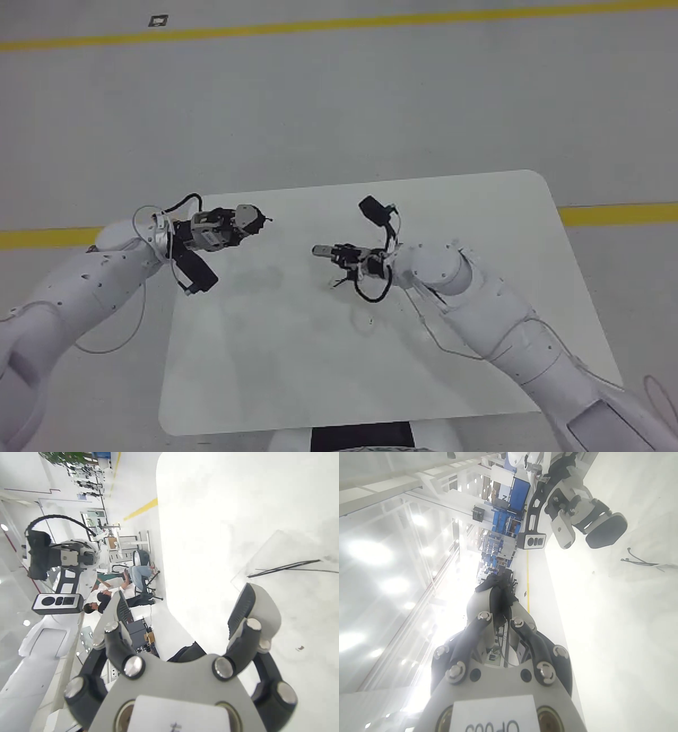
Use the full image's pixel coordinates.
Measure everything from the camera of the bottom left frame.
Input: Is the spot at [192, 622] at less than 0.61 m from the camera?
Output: Yes.
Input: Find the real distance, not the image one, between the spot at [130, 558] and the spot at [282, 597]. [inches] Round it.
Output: 146
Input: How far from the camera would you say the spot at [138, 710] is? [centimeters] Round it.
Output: 5
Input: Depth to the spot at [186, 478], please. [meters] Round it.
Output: 0.29
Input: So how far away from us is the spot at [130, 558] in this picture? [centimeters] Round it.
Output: 344
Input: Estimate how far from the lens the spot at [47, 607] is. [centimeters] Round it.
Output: 22
